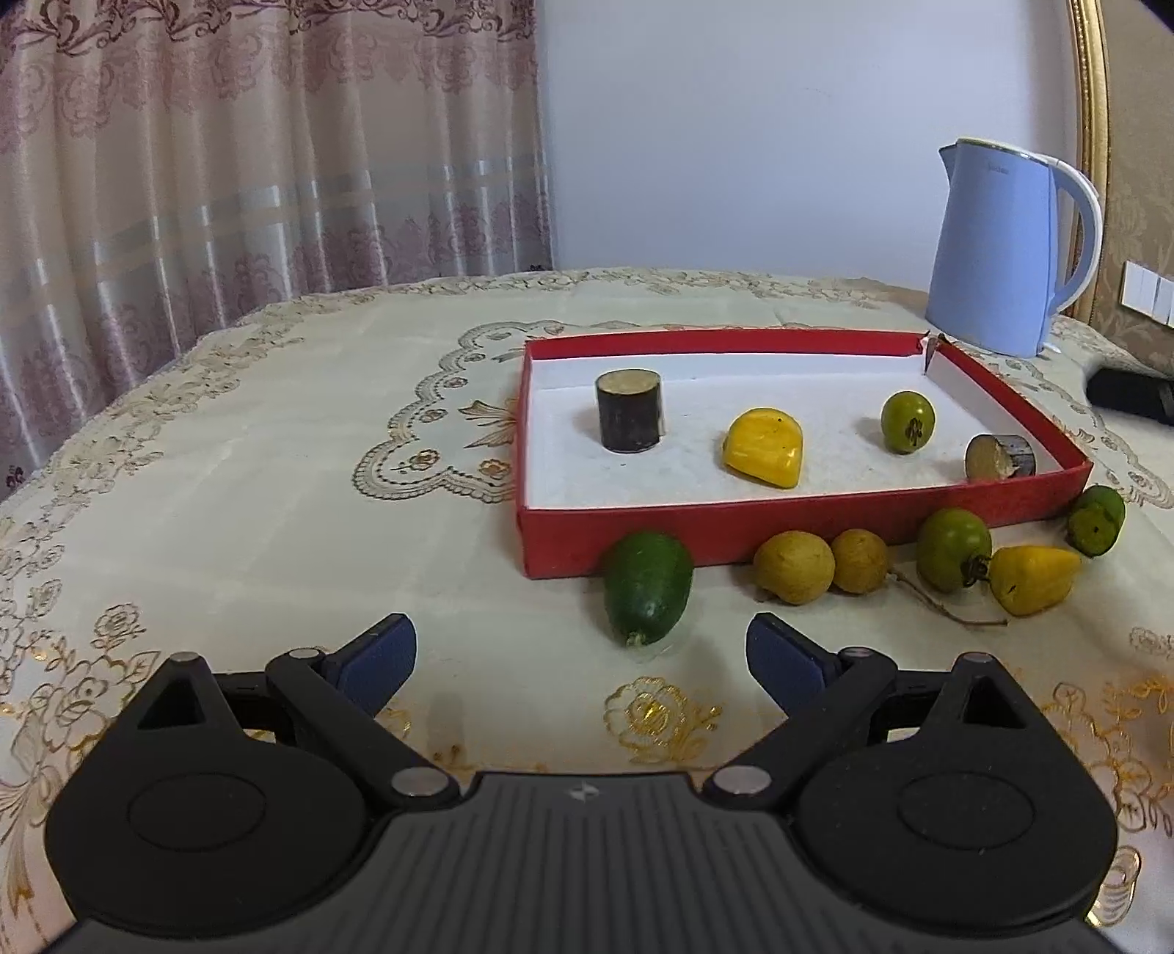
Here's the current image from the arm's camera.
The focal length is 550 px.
Input: How wide does the green avocado-looking fruit measure? I need it in cm. Use a full sentence.
Output: Width-wise, the green avocado-looking fruit comes in at 3.1 cm.
Input: Say the depth of the tablecloth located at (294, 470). I need it in cm. Use a full sentence.
Output: The distance from the camera to the tablecloth is 29.1 cm.
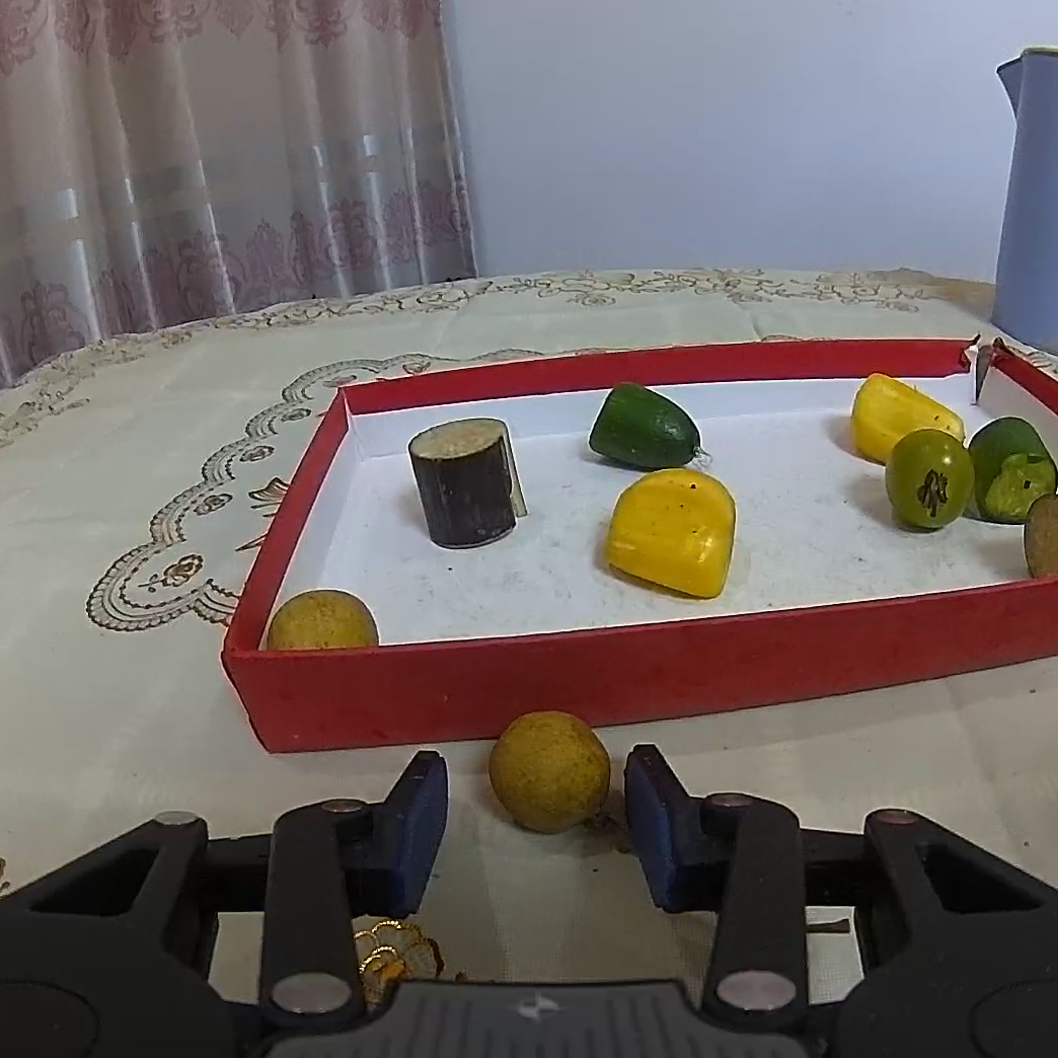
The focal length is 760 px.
Input: How wide does the brown-yellow round fruit measure? I need it in cm. Use a full sentence.
Output: Width-wise, the brown-yellow round fruit comes in at 2.5 cm.
Input: Say the depth of the brown-yellow round fruit. I need it in cm. Use a full sentence.
Output: The distance from the camera to the brown-yellow round fruit is 14.5 cm.
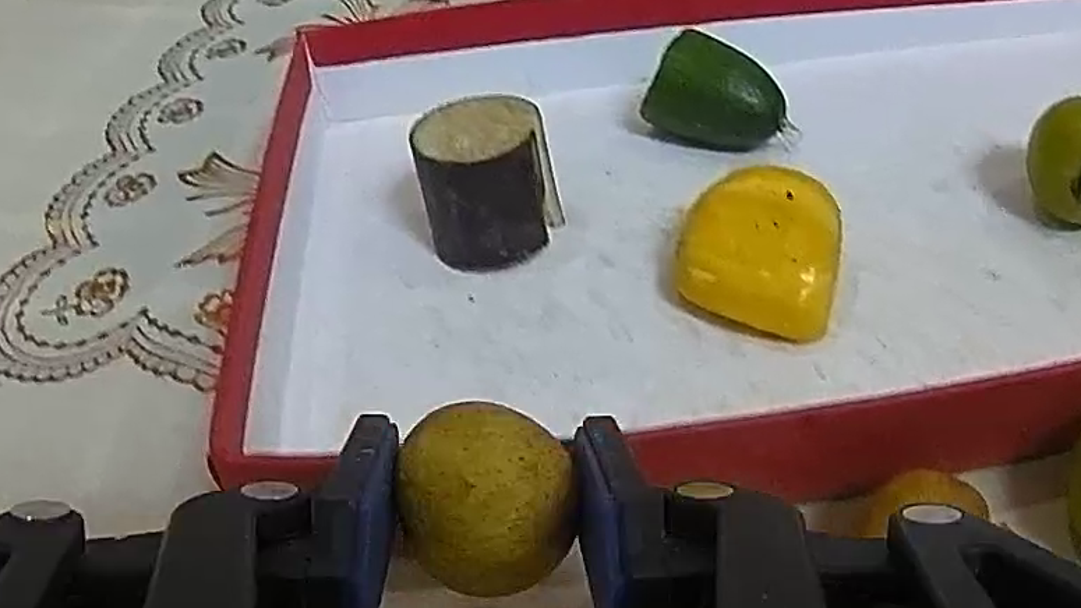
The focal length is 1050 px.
Input: How wide does the upright cylinder measure? I need it in cm. Use a full sentence.
Output: Width-wise, the upright cylinder comes in at 3.3 cm.
Input: Say the depth of the red tray. I need it in cm. Use a full sentence.
Output: The distance from the camera to the red tray is 18.4 cm.
